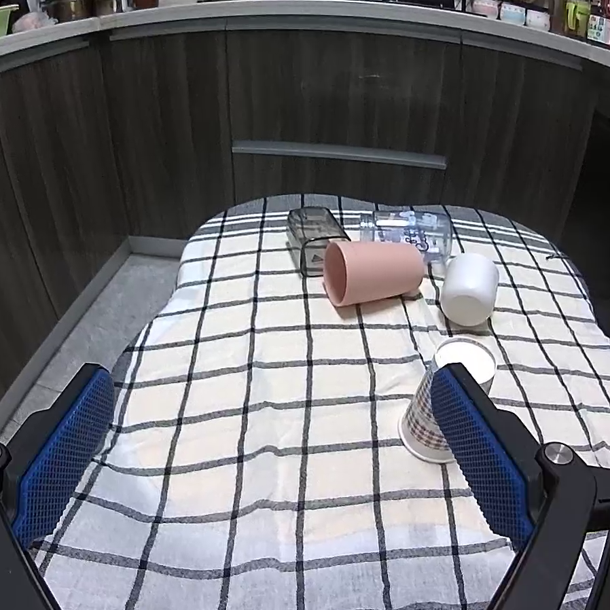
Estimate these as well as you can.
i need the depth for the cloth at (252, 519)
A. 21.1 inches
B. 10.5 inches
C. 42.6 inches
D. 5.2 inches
B.
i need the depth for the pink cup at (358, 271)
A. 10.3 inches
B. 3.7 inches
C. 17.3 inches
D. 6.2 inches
C.
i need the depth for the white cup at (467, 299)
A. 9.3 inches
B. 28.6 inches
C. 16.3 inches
C.
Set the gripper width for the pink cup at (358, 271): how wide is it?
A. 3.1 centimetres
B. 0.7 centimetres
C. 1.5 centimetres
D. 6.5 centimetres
D.
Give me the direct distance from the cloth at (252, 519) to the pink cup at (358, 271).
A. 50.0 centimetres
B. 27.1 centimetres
B.
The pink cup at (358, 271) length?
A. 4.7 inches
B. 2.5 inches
A.
